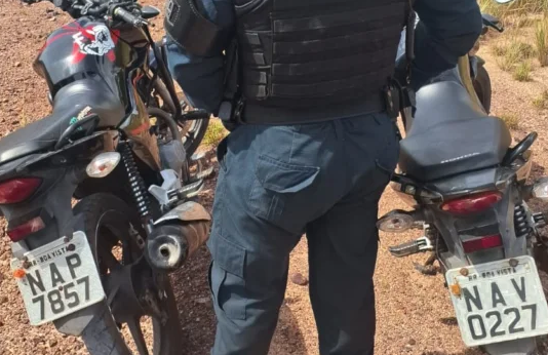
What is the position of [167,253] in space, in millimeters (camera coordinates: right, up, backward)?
(-372, -267, -2321)

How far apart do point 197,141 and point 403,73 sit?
184cm

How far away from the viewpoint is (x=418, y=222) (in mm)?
2193

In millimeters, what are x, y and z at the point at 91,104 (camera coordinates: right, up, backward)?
(-654, 264, -2354)

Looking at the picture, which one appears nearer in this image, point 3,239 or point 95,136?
point 95,136

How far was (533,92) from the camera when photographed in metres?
4.67

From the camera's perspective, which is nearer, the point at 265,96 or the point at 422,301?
the point at 265,96

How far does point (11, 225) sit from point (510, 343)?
1577mm

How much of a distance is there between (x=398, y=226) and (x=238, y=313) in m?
0.58

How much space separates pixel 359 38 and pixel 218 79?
0.42m

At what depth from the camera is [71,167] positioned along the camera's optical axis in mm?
2153

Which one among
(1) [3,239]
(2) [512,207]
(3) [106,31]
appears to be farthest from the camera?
(1) [3,239]

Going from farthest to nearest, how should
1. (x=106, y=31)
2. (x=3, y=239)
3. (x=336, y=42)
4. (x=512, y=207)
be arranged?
(x=3, y=239) > (x=106, y=31) > (x=512, y=207) > (x=336, y=42)

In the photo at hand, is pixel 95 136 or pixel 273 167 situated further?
pixel 95 136

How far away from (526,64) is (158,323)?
11.8ft

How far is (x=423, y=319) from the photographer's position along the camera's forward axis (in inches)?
112

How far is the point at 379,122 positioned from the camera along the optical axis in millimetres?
1880

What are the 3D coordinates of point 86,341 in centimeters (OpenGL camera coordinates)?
(-59, -51, -209)

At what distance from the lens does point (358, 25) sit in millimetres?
1716

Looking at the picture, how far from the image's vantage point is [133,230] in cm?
252

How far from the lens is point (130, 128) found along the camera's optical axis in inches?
103

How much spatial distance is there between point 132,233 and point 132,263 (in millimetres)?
114

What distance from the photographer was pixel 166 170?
9.01 ft
